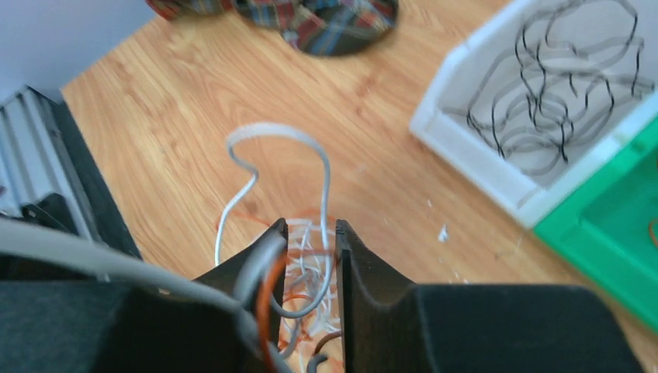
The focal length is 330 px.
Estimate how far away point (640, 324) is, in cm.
22.0
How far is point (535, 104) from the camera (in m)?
0.287
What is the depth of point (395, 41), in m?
0.356
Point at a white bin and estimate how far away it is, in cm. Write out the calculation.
Location: (526, 188)
Edges: (491, 19), (615, 152)
Span in the image = √((615 − 491)² + (152 − 19)²) = 182 px
True span ≈ 12.3 cm
Depth = focal length × true span / span in the image = 330 × 12.3 / 182 = 22.3 cm
